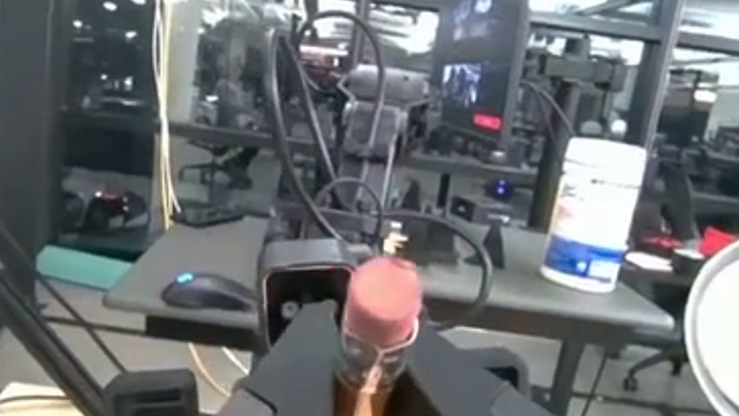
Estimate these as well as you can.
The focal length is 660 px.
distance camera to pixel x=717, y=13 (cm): 347
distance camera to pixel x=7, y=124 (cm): 275
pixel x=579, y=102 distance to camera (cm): 120
